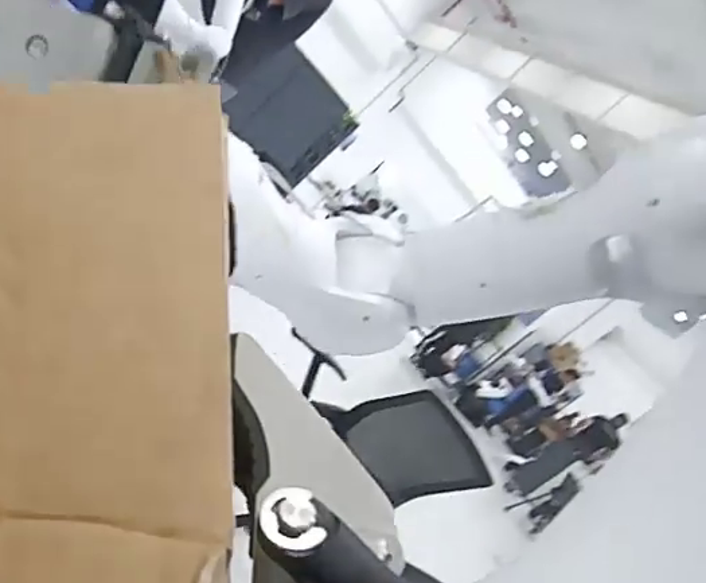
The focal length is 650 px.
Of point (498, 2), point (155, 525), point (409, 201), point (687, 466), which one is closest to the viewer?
point (155, 525)

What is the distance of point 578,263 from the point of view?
1.678ft

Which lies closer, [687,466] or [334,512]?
[334,512]

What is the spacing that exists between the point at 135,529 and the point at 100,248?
0.134ft

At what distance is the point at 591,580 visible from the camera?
1.197ft

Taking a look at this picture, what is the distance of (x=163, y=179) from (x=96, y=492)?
5.0cm

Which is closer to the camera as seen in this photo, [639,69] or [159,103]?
[159,103]

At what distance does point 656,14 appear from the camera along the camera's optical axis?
619.5cm

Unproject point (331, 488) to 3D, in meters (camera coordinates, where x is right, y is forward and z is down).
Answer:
(-0.003, 0.091, 0.028)

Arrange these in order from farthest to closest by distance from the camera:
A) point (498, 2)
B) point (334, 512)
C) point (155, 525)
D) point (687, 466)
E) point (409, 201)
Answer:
point (498, 2) → point (409, 201) → point (687, 466) → point (334, 512) → point (155, 525)

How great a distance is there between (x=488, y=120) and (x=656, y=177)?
676.1cm

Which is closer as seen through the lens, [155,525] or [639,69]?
[155,525]

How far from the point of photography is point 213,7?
7.491 ft

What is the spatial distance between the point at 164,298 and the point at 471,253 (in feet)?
1.550

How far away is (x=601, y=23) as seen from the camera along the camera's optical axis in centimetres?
689.5

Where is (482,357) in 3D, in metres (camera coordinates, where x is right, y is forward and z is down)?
(1.244, 6.658, 0.656)

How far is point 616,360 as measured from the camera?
258.90 inches

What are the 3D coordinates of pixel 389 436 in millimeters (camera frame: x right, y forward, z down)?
(99, 1789, 396)

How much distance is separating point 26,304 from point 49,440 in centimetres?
2.1

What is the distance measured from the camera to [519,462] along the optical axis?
5858 mm

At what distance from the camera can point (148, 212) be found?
3.60 inches

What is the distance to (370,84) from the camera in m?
6.803

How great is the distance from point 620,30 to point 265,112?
3625 mm
